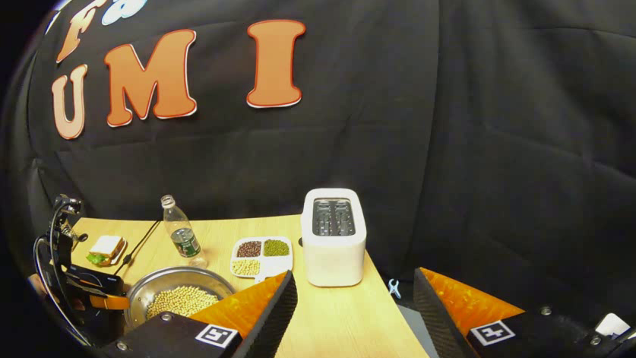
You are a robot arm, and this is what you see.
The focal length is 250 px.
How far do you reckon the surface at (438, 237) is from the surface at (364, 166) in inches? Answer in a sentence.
They're about 14.7 inches apart.

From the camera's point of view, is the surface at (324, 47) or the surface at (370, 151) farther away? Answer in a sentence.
The surface at (370, 151) is further.

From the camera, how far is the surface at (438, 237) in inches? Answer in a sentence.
The depth is 29.6 inches.

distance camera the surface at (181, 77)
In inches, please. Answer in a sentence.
It's 23.9 inches away.

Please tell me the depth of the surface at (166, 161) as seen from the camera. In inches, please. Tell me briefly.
28.7 inches from the camera.

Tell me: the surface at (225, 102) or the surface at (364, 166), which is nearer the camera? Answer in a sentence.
I'd say the surface at (225, 102).

